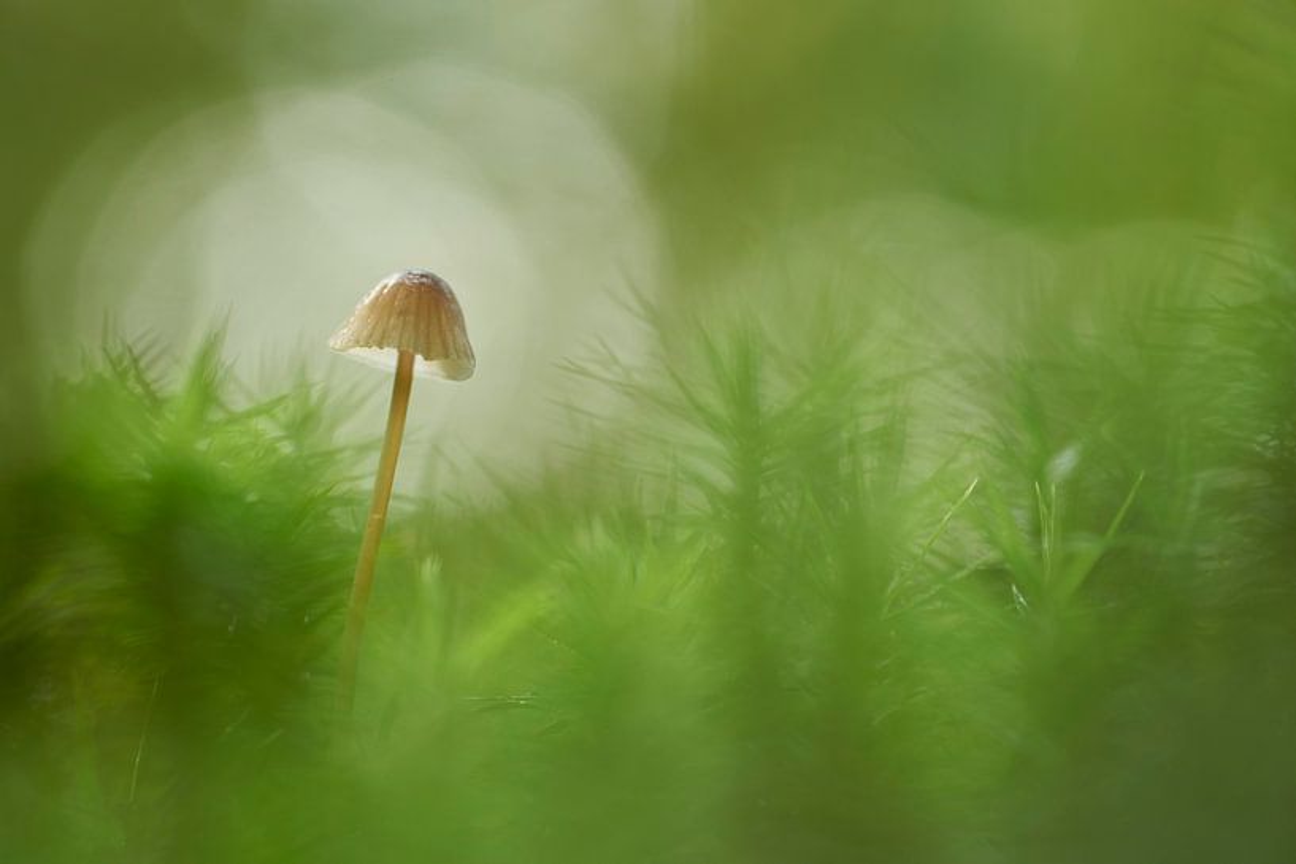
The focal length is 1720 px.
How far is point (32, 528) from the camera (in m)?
0.139
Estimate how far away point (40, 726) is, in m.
0.132
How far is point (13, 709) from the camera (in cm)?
13.3
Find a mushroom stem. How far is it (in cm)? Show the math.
Position in the image: (373, 531)
Edge pixels: (341, 709), (408, 351)
Size in pixels = √((408 - 341)² + (709 - 351)²) = 364 px
True size ≈ 3.0 cm
Depth = focal length × true size / size in pixels = 1720 × 3.0 / 364 = 14.2 cm
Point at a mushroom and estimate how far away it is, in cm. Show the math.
Position in the image: (411, 349)
Edge pixels: (341, 707), (421, 270)
Size in pixels = √((421 - 341)² + (707 - 270)²) = 444 px
True size ≈ 4.7 cm
Depth = focal length × true size / size in pixels = 1720 × 4.7 / 444 = 18.2 cm
